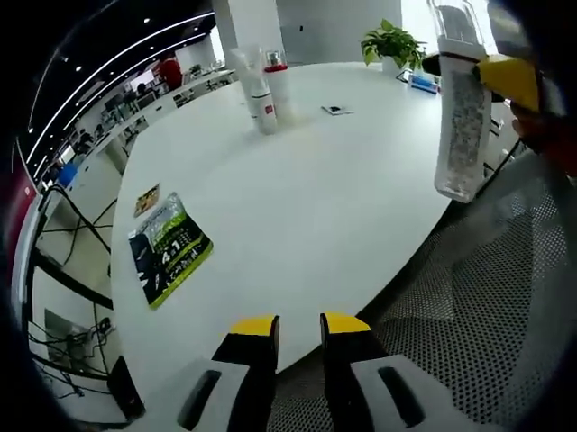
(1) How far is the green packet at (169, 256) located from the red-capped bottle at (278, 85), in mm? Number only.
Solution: 335
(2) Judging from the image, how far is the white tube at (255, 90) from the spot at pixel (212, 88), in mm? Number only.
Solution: 4481
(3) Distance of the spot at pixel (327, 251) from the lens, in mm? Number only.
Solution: 183
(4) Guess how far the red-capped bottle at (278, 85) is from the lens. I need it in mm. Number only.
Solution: 280
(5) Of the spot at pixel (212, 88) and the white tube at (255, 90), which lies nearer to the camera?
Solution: white tube at (255, 90)
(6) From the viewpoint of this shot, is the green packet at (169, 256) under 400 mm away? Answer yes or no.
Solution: yes
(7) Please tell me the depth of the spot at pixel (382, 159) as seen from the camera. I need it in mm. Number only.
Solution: 256
